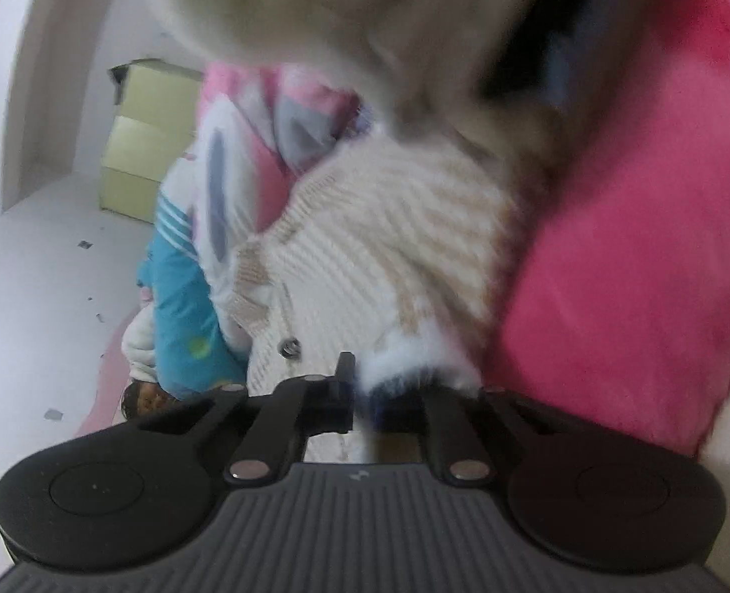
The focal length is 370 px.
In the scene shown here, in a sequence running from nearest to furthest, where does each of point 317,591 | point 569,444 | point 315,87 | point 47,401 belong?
point 317,591 < point 569,444 < point 315,87 < point 47,401

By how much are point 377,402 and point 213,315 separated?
2.386 ft

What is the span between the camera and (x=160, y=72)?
1886mm

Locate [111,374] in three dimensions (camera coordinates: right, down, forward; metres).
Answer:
(-1.151, 0.366, 1.404)

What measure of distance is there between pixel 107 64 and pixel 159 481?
125.37 inches

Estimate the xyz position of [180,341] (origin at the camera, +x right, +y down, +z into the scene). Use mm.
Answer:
(-387, 97, 719)

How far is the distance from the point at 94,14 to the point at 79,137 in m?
1.079

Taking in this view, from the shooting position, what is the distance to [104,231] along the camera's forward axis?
88.19 inches

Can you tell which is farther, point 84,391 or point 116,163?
point 116,163

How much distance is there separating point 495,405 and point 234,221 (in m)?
0.599

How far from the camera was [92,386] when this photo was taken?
1.349 metres

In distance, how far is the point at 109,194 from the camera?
2.298 m

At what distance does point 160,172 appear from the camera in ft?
7.372

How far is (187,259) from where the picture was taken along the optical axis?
73.3 cm

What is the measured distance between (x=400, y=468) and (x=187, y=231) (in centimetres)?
78.9

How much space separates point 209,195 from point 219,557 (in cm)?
65.7

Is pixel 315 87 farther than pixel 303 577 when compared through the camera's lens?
Yes

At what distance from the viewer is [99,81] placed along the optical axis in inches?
78.08

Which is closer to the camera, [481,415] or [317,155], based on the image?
[481,415]

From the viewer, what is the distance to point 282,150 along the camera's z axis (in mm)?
575

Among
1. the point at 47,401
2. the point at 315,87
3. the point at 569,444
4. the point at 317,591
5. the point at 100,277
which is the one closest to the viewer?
the point at 317,591

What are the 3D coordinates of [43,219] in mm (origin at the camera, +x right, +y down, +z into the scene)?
(-2362, -541, 1959)

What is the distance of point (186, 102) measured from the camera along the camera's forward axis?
203.0 centimetres
